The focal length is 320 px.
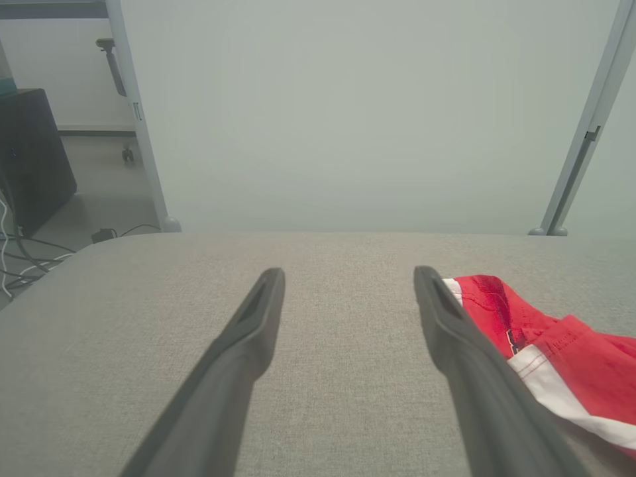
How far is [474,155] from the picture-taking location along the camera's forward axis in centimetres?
73.0

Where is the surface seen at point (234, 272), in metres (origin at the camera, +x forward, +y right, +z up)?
(0.404, -0.099, -0.042)

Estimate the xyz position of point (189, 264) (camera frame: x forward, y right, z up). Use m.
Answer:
(0.428, -0.160, -0.033)

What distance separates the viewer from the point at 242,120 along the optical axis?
2.394 ft

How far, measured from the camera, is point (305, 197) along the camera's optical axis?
808 millimetres

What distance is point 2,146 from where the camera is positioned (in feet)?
3.90

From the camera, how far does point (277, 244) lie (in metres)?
0.47

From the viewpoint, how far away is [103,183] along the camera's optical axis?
6.003ft

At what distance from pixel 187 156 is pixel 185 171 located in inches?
1.50

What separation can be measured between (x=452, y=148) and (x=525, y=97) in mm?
180

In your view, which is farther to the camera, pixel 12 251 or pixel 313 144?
pixel 12 251

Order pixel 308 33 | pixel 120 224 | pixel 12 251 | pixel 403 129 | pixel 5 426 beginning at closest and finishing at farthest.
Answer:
pixel 5 426 → pixel 308 33 → pixel 403 129 → pixel 12 251 → pixel 120 224

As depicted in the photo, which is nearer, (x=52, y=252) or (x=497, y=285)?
(x=497, y=285)

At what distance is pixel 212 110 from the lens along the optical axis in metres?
0.72

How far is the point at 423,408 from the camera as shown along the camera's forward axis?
0.24 metres

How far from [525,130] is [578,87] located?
13.3 cm

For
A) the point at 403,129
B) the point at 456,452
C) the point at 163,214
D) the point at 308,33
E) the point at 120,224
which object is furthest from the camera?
the point at 120,224

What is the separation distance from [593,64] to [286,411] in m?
0.87

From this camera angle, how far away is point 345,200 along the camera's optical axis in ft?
2.64

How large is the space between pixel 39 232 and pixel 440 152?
5.004 ft

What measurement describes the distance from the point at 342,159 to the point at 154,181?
0.44m

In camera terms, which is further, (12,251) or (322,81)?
(12,251)

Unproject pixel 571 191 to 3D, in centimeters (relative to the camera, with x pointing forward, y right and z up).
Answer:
(75.6, 63.7, 12.2)
